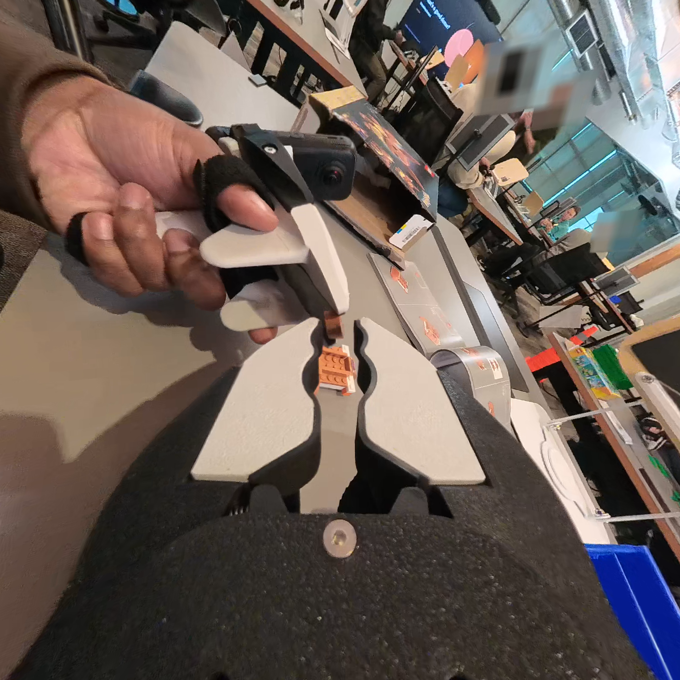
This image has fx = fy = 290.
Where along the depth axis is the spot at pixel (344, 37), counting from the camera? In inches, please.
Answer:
I'd say 67.1 in.
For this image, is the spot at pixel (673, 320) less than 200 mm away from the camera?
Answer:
no
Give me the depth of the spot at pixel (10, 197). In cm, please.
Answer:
Its depth is about 15.3 cm.
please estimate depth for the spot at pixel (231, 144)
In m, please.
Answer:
Roughly 0.175 m.
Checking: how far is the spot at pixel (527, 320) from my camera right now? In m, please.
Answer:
4.045 m or so.
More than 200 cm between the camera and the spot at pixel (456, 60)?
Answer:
yes
